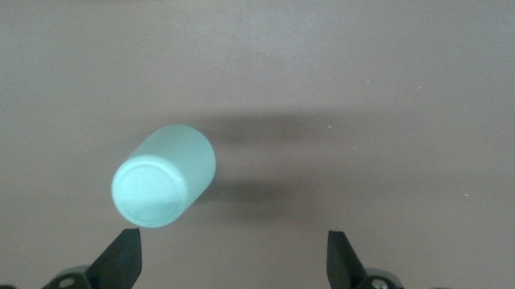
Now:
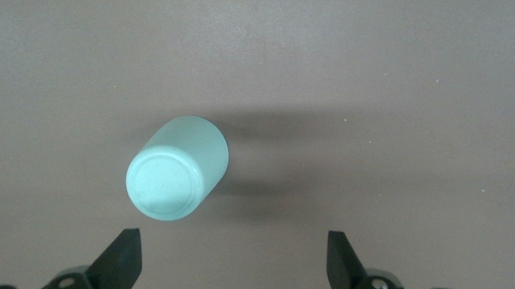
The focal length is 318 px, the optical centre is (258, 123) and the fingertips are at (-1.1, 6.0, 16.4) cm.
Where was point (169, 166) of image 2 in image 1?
[154, 175]
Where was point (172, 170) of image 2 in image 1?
[156, 179]
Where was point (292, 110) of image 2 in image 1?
[278, 117]
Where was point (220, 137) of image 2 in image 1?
[207, 145]
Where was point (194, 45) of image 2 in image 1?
[180, 55]
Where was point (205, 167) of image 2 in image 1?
[190, 175]
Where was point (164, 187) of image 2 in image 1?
[148, 195]
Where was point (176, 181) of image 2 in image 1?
[161, 189]
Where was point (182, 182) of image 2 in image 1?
[166, 191]
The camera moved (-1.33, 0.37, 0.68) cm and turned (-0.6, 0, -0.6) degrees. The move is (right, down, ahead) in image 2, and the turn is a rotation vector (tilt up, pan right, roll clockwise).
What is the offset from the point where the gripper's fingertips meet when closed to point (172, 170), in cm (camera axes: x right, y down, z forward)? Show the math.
In image 1: (156, 179)
Lens distortion: small
Without the rotation = (156, 179) rotated by (0.6, 0, 0.6) degrees = (156, 175)
Shift in x = 156 - 172 = -16 px
Pixels from centre = 156 - 258 = -102 px
Depth = (focal length × move right - pixels from centre × move ahead) / shift = (318 × (-1.33) - (-102) × 0.68) / (-16) = (-422.94 - (-69.36)) / (-16) = -353.58 / (-16) = 22.1 cm
Right of the camera = (x - centre x) × depth / focal length = (172 - 258) × 22.1 / 318 = -6.0 cm
Down from the camera = (y - centre y) × depth / focal length = (170 - 123) × 22.1 / 318 = 3.3 cm
Offset = (right, down, depth) - fingertips = (-6.0, 3.3, 22.1) - (-1.1, 6.0, 16.4) = (-4.9, -2.7, 5.7) cm
Between the fingers? no
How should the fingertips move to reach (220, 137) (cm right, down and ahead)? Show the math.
In image 1: (207, 145)
Lens distortion: small
Without the rotation = (207, 145) rotated by (0.6, 0, 0.6) degrees = (207, 141)
Shift in x = 207 - 220 = -13 px
Pixels from centre = 207 - 258 = -51 px
Depth = (focal length × move right - pixels from centre × move ahead) / shift = (318 × (-1.33) - (-51) × 0.68) / (-13) = (-422.94 - (-34.68)) / (-13) = -388.26 / (-13) = 29.9 cm
Right of the camera = (x - centre x) × depth / focal length = (220 - 258) × 29.9 / 318 = -3.6 cm
Down from the camera = (y - centre y) × depth / focal length = (137 - 123) × 29.9 / 318 = 1.3 cm
Offset = (right, down, depth) - fingertips = (-3.6, 1.3, 29.9) - (-1.1, 6.0, 16.4) = (-2.5, -4.7, 13.5) cm
Between the fingers? no
